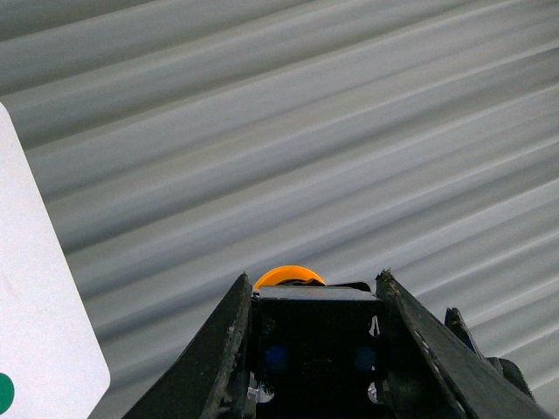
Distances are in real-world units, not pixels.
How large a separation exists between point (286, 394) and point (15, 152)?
1055 millimetres

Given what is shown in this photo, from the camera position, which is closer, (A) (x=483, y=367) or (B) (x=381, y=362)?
(A) (x=483, y=367)

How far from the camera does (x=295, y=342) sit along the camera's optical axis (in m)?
0.086

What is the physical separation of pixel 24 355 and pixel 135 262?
388 mm

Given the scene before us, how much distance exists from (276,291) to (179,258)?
86.3 cm

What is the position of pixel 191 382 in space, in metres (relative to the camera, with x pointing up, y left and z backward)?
(-0.030, 0.015, -0.061)

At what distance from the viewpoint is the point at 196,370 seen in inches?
2.49

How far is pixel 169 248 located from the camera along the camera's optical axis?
2.983 ft

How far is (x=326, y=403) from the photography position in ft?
0.280

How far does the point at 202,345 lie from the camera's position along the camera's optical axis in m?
0.069

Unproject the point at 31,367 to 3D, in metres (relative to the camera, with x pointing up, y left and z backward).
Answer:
(-0.228, 0.371, -0.516)

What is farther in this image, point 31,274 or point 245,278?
point 31,274

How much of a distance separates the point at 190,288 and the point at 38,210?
428 millimetres

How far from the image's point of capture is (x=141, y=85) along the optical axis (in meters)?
0.921

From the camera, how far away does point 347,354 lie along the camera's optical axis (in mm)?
86

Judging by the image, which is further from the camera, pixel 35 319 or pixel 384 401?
pixel 35 319

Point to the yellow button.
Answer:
(288,276)

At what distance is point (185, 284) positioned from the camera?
911mm
